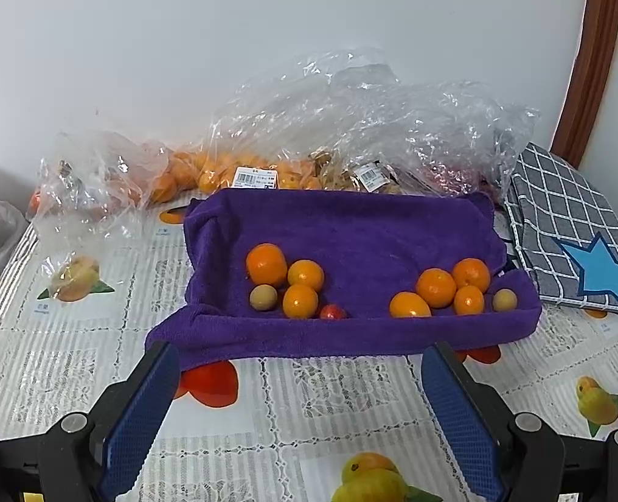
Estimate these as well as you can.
<question>Tell me how far into the scene the towel at (356, 239) sits, measured from the camera.</question>
<answer>The distance between the camera and the towel at (356, 239) comes out to 43.4cm.</answer>
<question>What's the depth to the point at (320, 2)?</question>
<answer>Along the camera's viewing axis, the point at (320, 2) is 44.7cm out.</answer>
<question>How much distance separates the camera from the point at (311, 501)?</question>
<answer>The distance from the camera to the point at (311, 501) is 20.7cm.</answer>
<question>Range to the point at (370, 461)?</question>
<answer>The point at (370, 461) sits 23.3cm from the camera.</answer>
<question>From the camera's point of view, is the point at (435, 83) more than 28cm away?</question>
<answer>Yes.</answer>
<question>What's the camera depth reading for the point at (530, 212)?</question>
<answer>The camera depth at the point at (530, 212) is 44.9cm.</answer>
